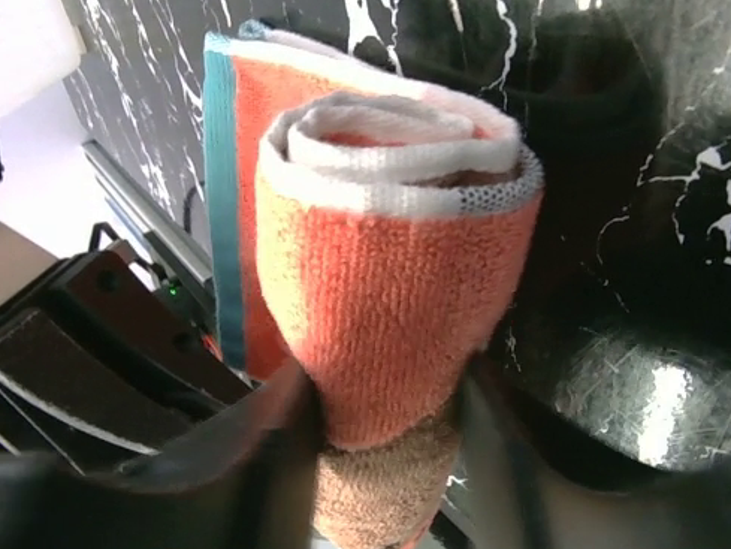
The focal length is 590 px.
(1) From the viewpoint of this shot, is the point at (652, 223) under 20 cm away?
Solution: yep
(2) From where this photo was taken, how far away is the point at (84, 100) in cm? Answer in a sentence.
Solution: Seen from the camera, the point at (84, 100) lies at a depth of 54.5 cm.
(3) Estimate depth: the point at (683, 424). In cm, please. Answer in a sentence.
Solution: The camera sees the point at (683, 424) at a depth of 11.8 cm.
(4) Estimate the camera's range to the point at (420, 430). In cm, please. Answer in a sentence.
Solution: The range from the camera to the point at (420, 430) is 12.8 cm.
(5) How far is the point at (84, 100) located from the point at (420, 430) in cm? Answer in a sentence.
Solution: The distance of the point at (84, 100) from the point at (420, 430) is about 53.1 cm.
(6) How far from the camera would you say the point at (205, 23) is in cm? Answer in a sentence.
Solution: The camera sees the point at (205, 23) at a depth of 23.3 cm.
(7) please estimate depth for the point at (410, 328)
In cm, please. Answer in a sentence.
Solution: From where the picture was taken, the point at (410, 328) is about 10.8 cm away.
